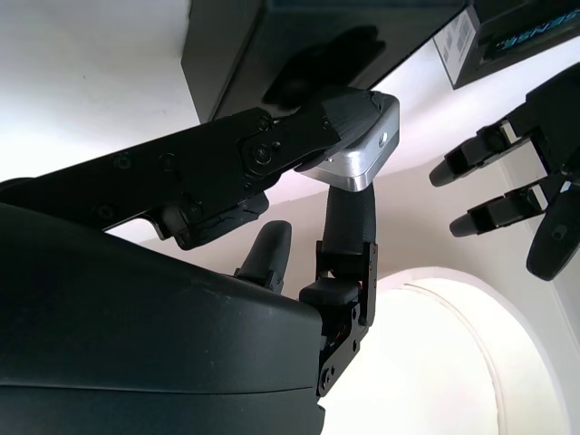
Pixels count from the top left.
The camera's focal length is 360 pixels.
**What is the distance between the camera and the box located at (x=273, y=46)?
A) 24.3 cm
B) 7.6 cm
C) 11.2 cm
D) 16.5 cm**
C)

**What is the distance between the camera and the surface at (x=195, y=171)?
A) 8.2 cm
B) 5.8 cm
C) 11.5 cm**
A)

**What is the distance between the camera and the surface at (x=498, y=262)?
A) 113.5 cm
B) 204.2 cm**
A)

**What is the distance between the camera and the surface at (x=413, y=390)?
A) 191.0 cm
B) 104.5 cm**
B)

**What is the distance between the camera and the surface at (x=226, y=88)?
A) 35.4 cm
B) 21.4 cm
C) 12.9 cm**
C)

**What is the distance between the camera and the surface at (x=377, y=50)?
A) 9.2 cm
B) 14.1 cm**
B)

